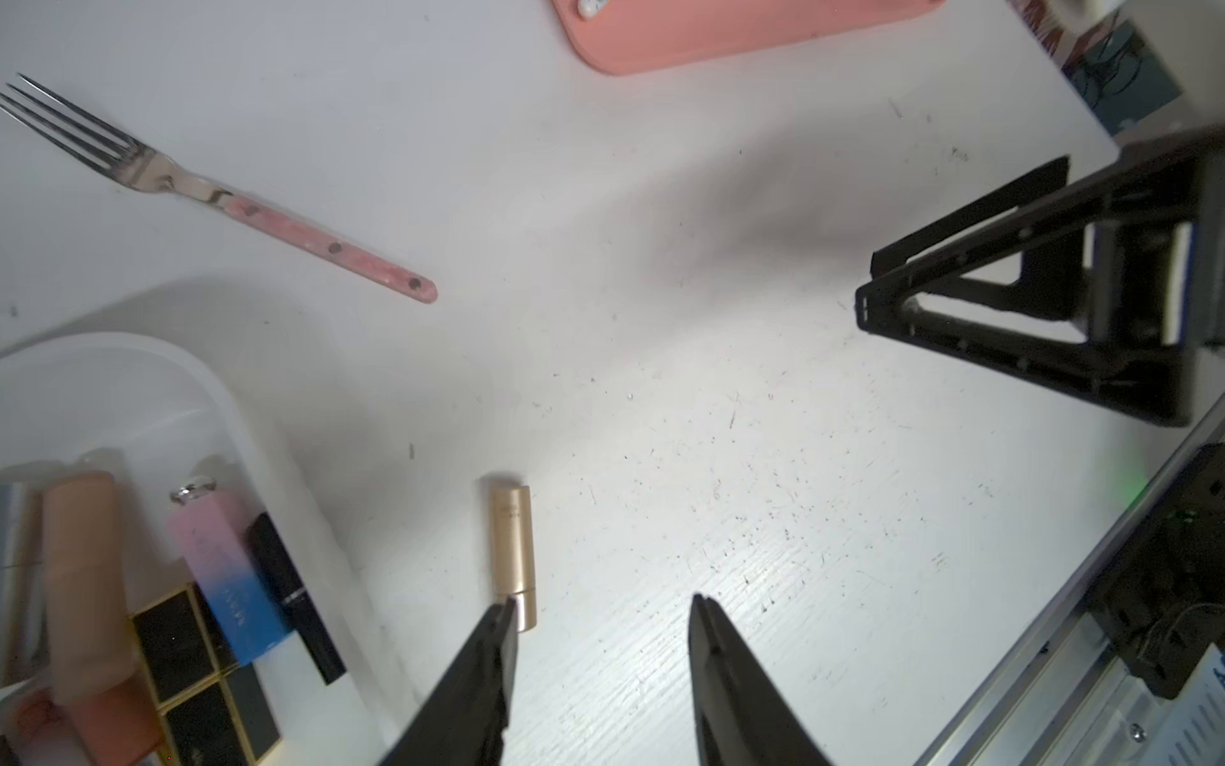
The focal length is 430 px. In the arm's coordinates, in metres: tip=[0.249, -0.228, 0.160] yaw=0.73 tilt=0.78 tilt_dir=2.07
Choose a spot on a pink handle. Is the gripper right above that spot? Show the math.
Pink handle: pixel (249, 211)
Spot straight below the gripper: (548, 555)
Gap right in the image ≈ -0.167 m
Gap up in the image ≈ 0.168 m
Image right, in the arm's axes = (cos(yaw), sin(yaw)) = (cos(0.73), sin(0.73)) = (0.745, 0.667)
Image up, in the arm's axes = (-sin(yaw), cos(yaw)) = (-0.667, 0.745)
Move = gap right × image right + gap up × image up = -0.167 × (0.745, 0.667) + 0.168 × (-0.667, 0.745) = (-0.236, 0.014) m
New position = tip + move = (0.249, -0.228) + (-0.236, 0.014) = (0.013, -0.214) m
Length of the move = √((-0.236)² + 0.014²) = 0.236 m
Lined up (within 0.02 m)? 0.236 ≥ 0.02, so no
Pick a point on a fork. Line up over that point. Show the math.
Fork: pixel (104, 147)
Spot straight below the gripper: (548, 555)
Gap right in the image ≈ -0.242 m
Gap up in the image ≈ 0.197 m
Image right, in the arm's axes = (cos(yaw), sin(yaw)) = (cos(0.73), sin(0.73)) = (0.745, 0.667)
Image up, in the arm's axes = (-sin(yaw), cos(yaw)) = (-0.667, 0.745)
Move = gap right × image right + gap up × image up = -0.242 × (0.745, 0.667) + 0.197 × (-0.667, 0.745) = (-0.312, -0.015) m
New position = tip + move = (0.249, -0.228) + (-0.312, -0.015) = (-0.063, -0.243) m
Length of the move = √((-0.312)² + (-0.015)²) = 0.312 m
Lined up to begin with (within 0.02 m)? 0.312 ≥ 0.02, so no
